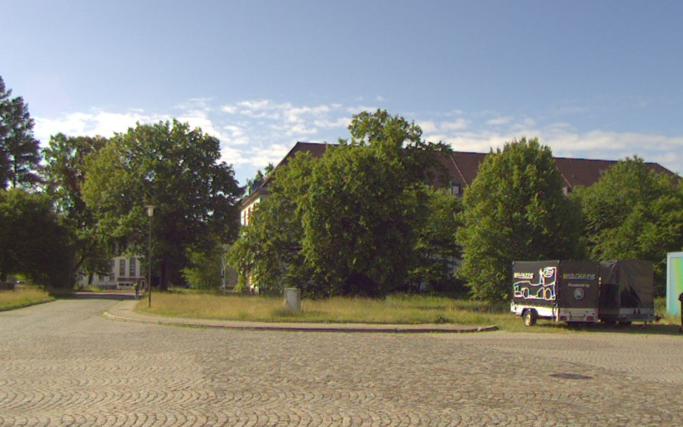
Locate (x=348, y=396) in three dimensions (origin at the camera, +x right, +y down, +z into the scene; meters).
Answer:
(0.10, 2.33, 8.73)

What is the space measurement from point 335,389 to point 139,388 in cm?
268

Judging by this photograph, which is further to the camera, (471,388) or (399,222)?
(399,222)

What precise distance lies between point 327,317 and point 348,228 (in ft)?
68.0

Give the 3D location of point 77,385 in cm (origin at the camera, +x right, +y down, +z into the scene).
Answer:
(-367, 227, 880)

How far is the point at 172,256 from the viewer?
69154mm

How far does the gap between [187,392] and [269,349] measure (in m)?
5.48

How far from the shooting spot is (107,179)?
70299 millimetres

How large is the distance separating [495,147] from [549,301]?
106 feet

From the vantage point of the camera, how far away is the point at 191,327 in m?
20.9

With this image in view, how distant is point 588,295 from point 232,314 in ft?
43.0

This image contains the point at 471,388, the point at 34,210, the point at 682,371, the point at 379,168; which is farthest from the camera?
the point at 34,210

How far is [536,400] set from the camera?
855 cm

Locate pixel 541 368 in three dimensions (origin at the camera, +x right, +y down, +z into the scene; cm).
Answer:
(352, 266, 1203)

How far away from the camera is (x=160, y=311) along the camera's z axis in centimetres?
2900

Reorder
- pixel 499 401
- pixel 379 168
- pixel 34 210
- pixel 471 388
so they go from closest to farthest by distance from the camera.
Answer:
pixel 499 401 → pixel 471 388 → pixel 379 168 → pixel 34 210

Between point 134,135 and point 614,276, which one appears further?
point 134,135

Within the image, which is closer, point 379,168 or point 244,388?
point 244,388

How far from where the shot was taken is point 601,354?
14237 mm

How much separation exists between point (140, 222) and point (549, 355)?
56.3 metres

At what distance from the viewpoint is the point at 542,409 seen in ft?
26.3

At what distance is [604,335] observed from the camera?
19.6 meters

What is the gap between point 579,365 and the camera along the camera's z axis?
12.6 m
